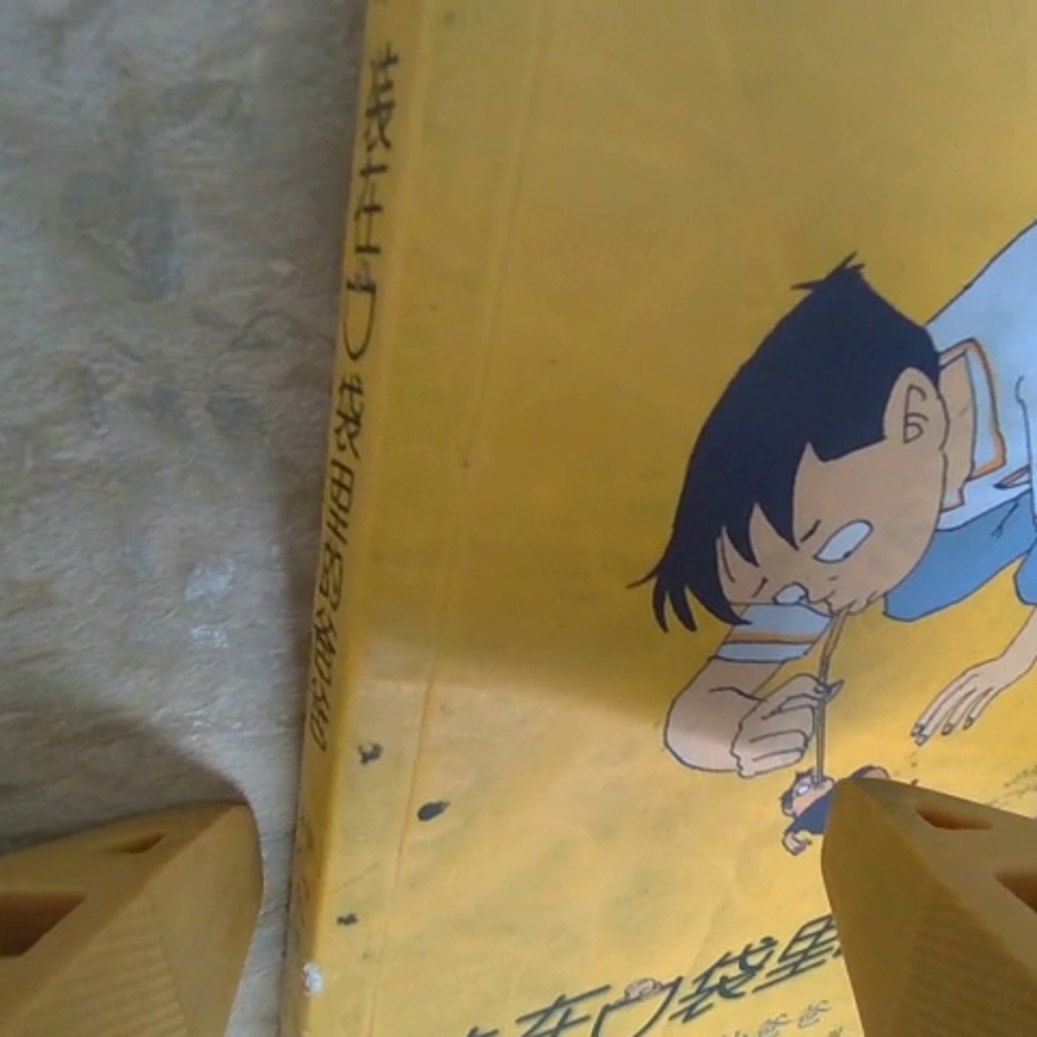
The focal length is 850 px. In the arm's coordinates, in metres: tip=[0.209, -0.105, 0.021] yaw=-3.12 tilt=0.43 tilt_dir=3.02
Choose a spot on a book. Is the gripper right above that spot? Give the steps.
Book: pixel (554, 541)
Going straight down, the gripper lands at: (529, 820)
Offset right in the image ≈ 0.001 m
Offset up in the image ≈ 0.039 m
Image right, in the arm's axes = (cos(yaw), sin(yaw)) = (cos(-3.12), sin(-3.12)) = (-1.000, -0.022)
Image up, in the arm's axes = (-sin(yaw), cos(yaw)) = (0.022, -1.000)
Move = offset right × image right + offset up × image up = 0.001 × (-1.000, -0.022) + 0.039 × (0.022, -1.000) = (0.000, -0.039) m
Target = tip + move = (0.209, -0.105) + (0.000, -0.039) = (0.209, -0.144) m
Distance to move = √(0.000² + (-0.039)²) = 0.039 m
Lined up (within 0.02 m)? 0.039 ≥ 0.02, so no
